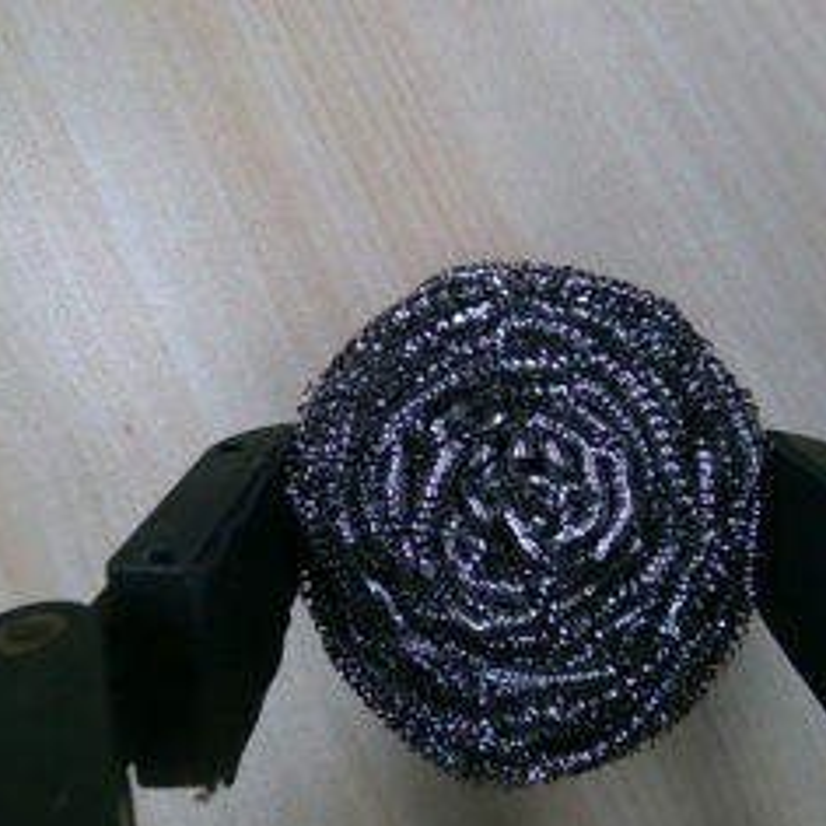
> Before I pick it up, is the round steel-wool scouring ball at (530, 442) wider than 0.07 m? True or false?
False
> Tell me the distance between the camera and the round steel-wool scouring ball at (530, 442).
0.075 m
